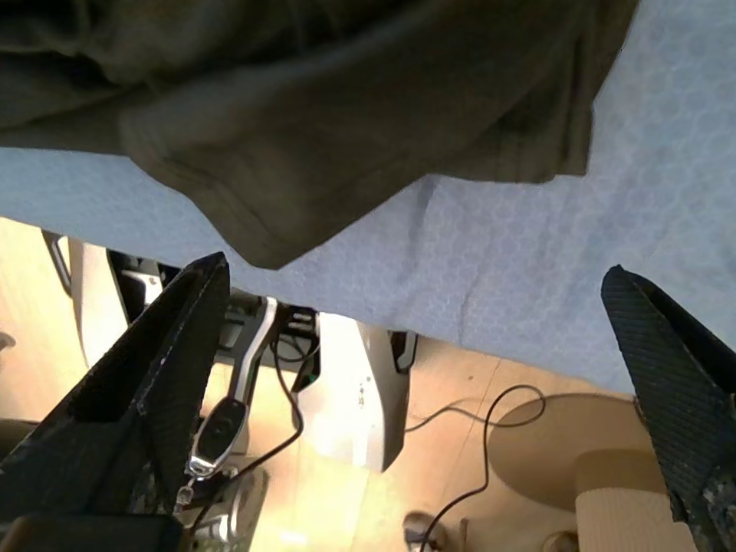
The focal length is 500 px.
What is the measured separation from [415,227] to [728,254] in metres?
0.119

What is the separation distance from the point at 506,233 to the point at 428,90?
0.072 m

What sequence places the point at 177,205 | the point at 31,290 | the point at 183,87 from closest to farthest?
the point at 183,87 → the point at 177,205 → the point at 31,290

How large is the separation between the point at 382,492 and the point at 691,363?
134.0 centimetres

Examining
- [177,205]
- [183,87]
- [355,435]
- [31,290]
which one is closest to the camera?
[183,87]

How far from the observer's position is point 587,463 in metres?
1.008

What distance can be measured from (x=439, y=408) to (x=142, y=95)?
98.2 centimetres

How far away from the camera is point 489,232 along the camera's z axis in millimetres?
201

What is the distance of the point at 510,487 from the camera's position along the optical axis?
1.154 m

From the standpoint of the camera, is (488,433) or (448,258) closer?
(448,258)

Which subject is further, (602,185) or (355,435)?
(355,435)

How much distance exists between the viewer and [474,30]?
0.452 feet

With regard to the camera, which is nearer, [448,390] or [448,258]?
[448,258]

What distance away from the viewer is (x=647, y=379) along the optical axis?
0.092 m

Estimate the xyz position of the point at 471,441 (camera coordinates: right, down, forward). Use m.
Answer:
(0.232, 0.369, 1.096)

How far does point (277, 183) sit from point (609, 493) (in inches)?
40.85

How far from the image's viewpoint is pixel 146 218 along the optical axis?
0.246 m

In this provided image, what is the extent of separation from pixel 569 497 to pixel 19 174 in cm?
118.1

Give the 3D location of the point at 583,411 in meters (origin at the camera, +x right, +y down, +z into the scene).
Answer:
(0.430, 0.270, 0.970)

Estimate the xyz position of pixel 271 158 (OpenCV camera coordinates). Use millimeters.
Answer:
(-33, -41, 172)

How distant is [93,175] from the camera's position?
23.4cm

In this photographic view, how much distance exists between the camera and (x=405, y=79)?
151 mm

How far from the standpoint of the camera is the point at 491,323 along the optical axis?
23.8cm
